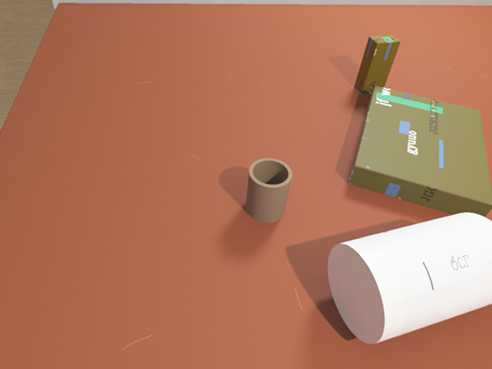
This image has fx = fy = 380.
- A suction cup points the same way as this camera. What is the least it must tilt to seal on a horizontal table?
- 46 degrees.
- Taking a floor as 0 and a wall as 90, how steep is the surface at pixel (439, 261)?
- 18 degrees.
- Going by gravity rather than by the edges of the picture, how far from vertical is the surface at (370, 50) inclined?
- 0 degrees.
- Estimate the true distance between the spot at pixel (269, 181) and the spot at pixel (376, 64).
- 23.9 centimeters.
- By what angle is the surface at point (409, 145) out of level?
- 0 degrees.
